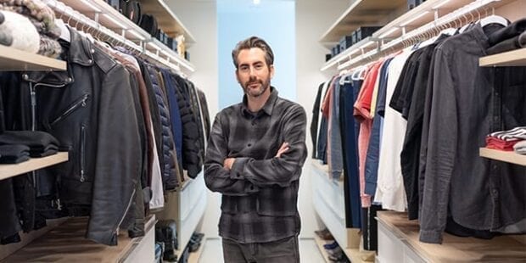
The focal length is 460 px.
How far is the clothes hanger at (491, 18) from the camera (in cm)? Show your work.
Edge pixels: (477, 21), (509, 21)
Actual span ≈ 11.4 cm
Apparent span = 509 - 477 = 32 px
Depth = focal length · actual span / apparent span = 460 · 11.4 / 32 = 163.9 cm
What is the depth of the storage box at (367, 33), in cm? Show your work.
Edge pixels: (355, 38), (381, 26)
Actual span ≈ 23.5 cm
Apparent span = √((381 - 355)² + (38 - 26)²) = 29 px
Depth = focal length · actual span / apparent span = 460 · 23.5 / 29 = 372.8 cm
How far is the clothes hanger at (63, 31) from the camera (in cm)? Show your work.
Edge pixels: (60, 18), (65, 41)
Actual span ≈ 7.7 cm
Apparent span = √((65 - 60)² + (41 - 18)²) = 24 px
Depth = focal length · actual span / apparent span = 460 · 7.7 / 24 = 147.6 cm
